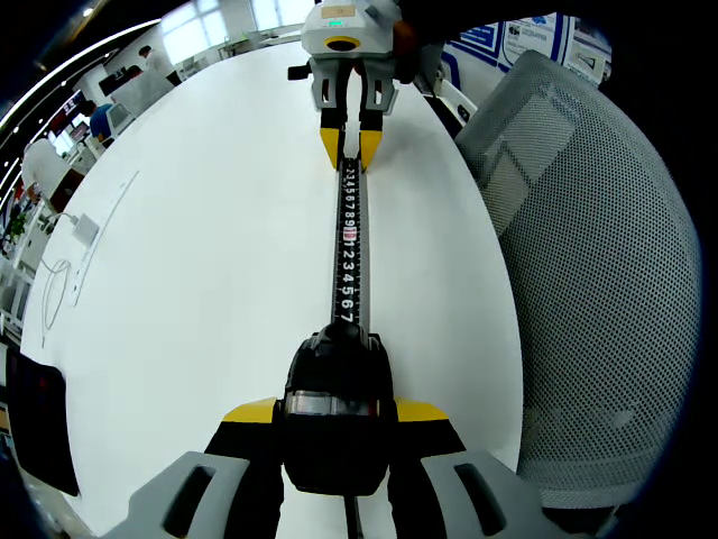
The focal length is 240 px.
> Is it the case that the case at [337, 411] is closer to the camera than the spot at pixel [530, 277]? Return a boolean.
True
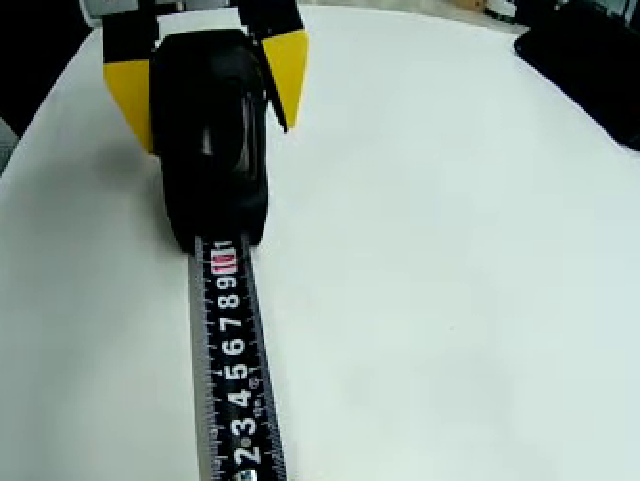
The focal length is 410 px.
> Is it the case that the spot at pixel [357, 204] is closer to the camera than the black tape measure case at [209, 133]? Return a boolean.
False
